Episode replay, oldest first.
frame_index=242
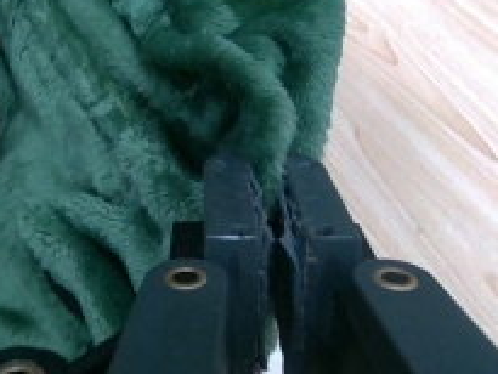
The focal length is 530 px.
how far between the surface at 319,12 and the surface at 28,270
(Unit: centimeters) 11.4
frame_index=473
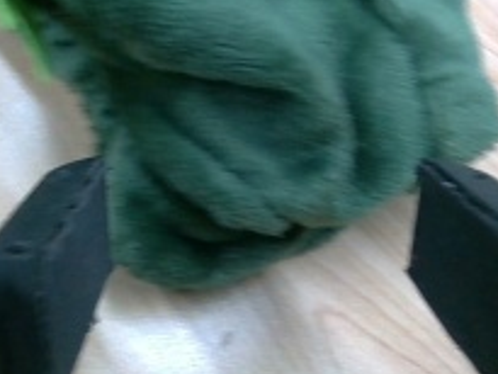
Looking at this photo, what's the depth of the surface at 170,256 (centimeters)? 12.1
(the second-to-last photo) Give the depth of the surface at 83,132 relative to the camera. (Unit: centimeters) 14.1
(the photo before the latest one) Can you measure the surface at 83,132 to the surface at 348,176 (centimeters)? 14.6
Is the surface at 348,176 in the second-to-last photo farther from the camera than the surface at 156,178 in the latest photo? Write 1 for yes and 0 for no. 1
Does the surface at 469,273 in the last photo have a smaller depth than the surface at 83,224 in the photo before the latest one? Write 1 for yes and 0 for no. 1
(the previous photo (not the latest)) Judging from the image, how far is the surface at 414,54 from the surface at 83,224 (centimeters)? 21.8
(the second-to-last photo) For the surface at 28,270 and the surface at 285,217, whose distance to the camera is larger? surface at 28,270
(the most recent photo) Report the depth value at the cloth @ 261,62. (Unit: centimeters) 9.8
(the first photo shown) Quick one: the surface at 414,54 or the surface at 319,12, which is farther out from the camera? surface at 414,54
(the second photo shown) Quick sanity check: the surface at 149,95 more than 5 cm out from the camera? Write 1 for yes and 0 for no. 1
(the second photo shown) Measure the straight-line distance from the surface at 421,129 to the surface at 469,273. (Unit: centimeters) 5.0
